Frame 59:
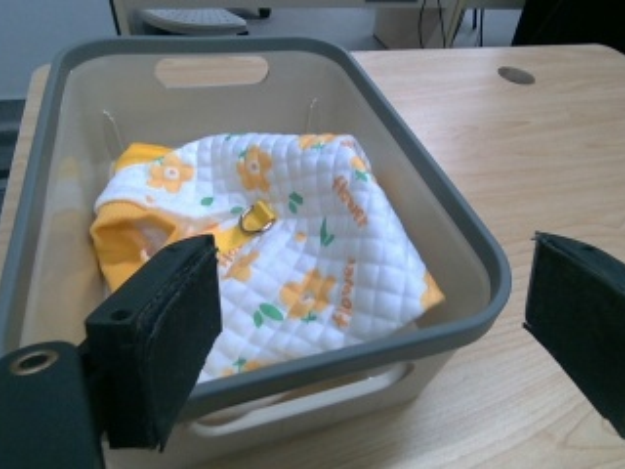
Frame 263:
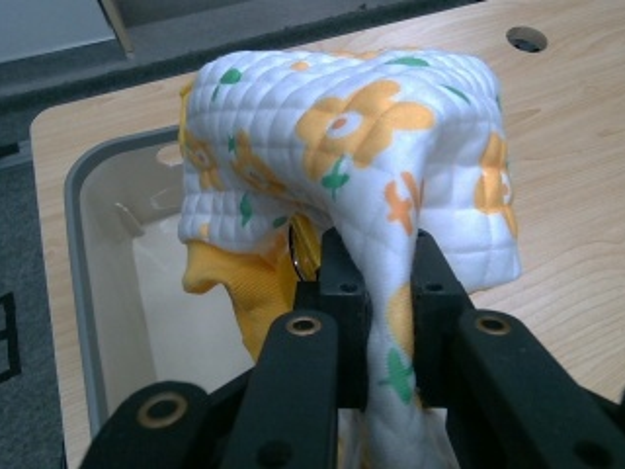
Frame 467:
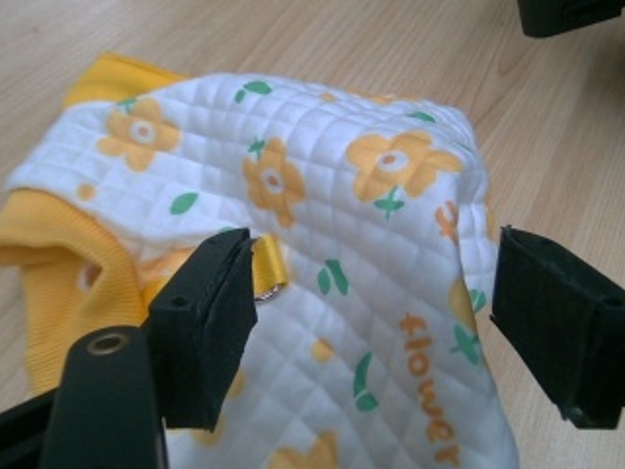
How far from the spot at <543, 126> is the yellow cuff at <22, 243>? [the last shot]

24.8 centimeters

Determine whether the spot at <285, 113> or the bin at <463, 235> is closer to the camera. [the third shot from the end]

The bin at <463, 235>

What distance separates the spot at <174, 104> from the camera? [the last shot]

16.4 centimeters

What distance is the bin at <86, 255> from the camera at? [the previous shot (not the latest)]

26.0 centimeters

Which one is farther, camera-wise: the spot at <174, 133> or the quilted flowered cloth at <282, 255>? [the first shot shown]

The spot at <174, 133>

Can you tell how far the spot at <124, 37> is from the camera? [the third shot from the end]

29.2 centimeters

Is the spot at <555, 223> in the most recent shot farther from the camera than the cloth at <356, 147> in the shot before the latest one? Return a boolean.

True

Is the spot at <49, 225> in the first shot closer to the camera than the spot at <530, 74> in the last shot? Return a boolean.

True

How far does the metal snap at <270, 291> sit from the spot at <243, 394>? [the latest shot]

3.1 centimeters

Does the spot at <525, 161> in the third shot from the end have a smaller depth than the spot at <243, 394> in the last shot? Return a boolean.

False

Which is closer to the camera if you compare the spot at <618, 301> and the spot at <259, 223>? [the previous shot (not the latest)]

The spot at <259, 223>

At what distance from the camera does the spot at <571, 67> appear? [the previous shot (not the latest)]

46.5 centimeters

